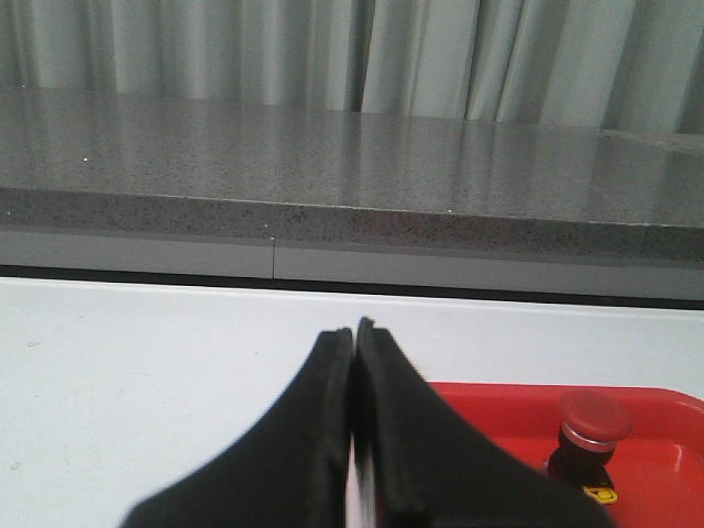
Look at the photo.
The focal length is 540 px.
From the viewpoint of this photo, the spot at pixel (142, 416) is 385 millimetres away.
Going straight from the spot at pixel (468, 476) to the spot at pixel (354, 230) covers 485 millimetres.
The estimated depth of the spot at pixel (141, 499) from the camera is 321 millimetres.
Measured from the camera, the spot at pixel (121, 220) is 541 millimetres away.
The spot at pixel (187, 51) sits 1060 millimetres from the camera.
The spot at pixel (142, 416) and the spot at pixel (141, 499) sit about 74 millimetres from each other.
